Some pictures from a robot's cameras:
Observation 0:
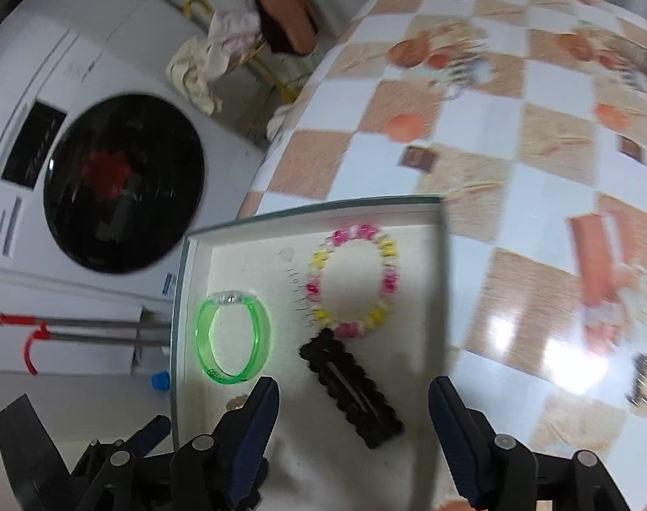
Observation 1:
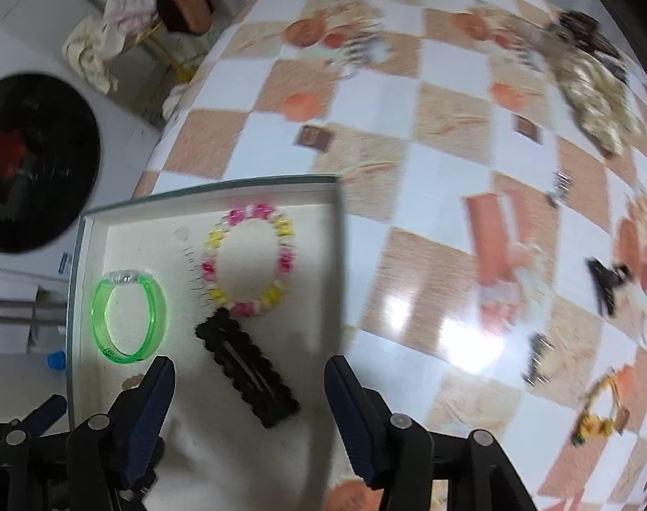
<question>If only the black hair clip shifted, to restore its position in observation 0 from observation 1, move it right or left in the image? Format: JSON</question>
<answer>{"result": "right"}</answer>
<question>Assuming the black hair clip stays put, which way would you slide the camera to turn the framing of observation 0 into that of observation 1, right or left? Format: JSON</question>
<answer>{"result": "right"}</answer>
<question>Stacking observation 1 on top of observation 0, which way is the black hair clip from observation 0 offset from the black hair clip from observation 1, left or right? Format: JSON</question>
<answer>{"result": "right"}</answer>
